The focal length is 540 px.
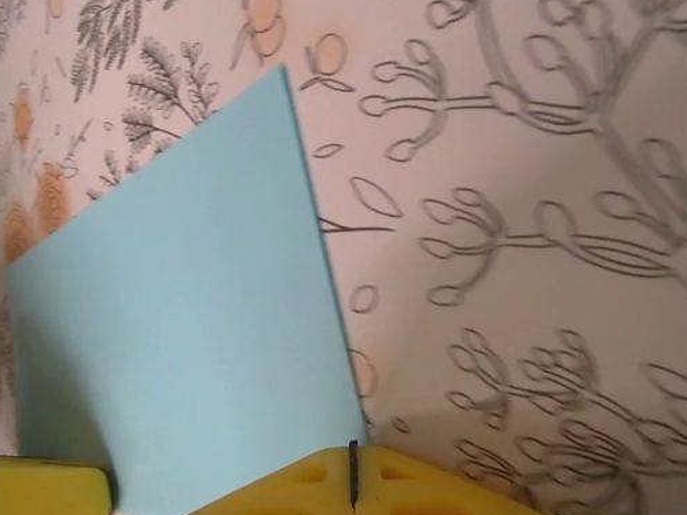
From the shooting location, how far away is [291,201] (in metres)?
0.101

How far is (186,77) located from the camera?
120mm

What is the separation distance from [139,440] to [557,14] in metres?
0.149

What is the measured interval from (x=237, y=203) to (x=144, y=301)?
0.050 meters

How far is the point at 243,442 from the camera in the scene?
119mm

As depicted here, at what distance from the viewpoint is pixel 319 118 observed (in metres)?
0.094

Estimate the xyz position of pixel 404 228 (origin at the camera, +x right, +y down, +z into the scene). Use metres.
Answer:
(0.010, -0.004, 0.084)

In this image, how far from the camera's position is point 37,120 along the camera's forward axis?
182 millimetres

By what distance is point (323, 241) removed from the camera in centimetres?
9.6

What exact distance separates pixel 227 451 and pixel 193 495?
2.4cm

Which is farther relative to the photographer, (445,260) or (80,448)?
(80,448)

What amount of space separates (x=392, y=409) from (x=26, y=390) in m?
0.195

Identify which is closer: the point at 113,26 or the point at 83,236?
the point at 113,26

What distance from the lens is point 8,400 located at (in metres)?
0.241

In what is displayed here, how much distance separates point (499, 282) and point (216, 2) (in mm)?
82

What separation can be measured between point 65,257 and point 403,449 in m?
0.140

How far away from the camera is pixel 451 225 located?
3.08 inches

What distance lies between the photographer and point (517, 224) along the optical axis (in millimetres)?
71

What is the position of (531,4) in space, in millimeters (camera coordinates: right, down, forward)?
(24, -32, 67)

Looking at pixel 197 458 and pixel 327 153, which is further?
pixel 197 458

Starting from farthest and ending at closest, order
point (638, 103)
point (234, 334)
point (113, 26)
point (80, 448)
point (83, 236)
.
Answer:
point (80, 448)
point (83, 236)
point (113, 26)
point (234, 334)
point (638, 103)

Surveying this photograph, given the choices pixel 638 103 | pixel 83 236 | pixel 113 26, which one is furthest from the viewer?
pixel 83 236

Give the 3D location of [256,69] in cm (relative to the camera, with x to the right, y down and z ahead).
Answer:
(-1.7, -3.6, 10.4)
